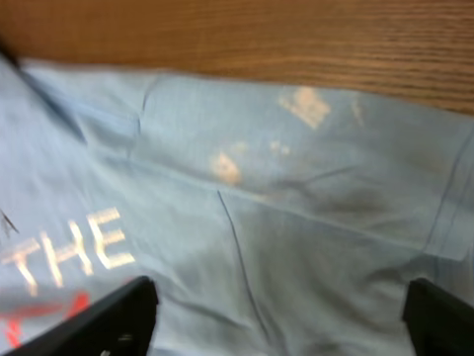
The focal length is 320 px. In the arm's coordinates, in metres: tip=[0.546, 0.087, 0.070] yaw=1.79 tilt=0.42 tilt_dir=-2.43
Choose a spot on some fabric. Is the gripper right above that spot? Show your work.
Fabric: pixel (286, 197)
Going straight down, the gripper lands at: (310, 235)
Error right in the image ≈ -0.013 m
Error up in the image ≈ 0.019 m
Image right, in the arm's axes = (cos(yaw), sin(yaw)) = (cos(1.79), sin(1.79)) = (-0.217, 0.976)
Image up, in the arm's axes = (-sin(yaw), cos(yaw)) = (-0.976, -0.217)
Move = error right × image right + error up × image up = -0.013 × (-0.217, 0.976) + 0.019 × (-0.976, -0.217) = (-0.016, -0.017) m
Target = tip + move = (0.546, 0.087) + (-0.016, -0.017) = (0.530, 0.070) m
Length of the move = √((-0.016)² + (-0.017)²) = 0.023 m
Lined up (within 0.02 m)? 0.023 ≥ 0.02, so no
